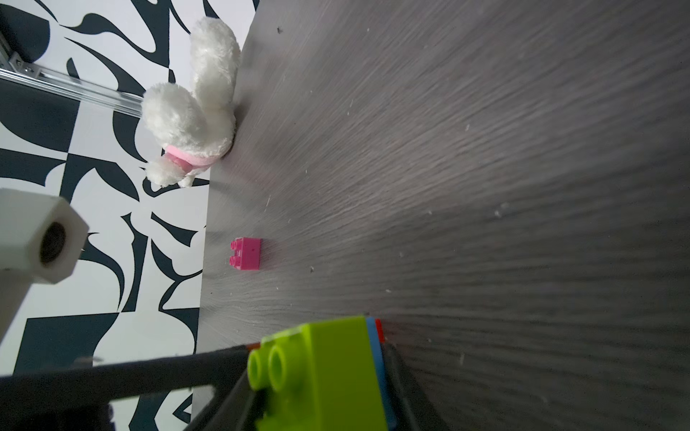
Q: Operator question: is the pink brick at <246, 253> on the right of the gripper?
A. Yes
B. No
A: B
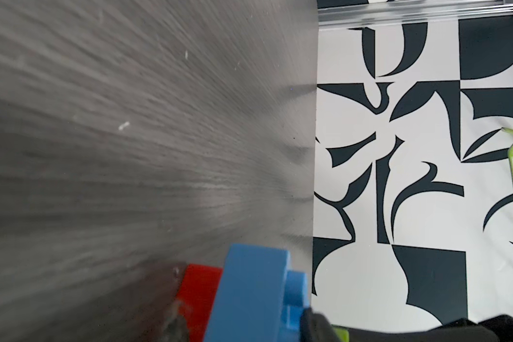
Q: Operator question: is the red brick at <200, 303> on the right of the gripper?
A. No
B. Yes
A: A
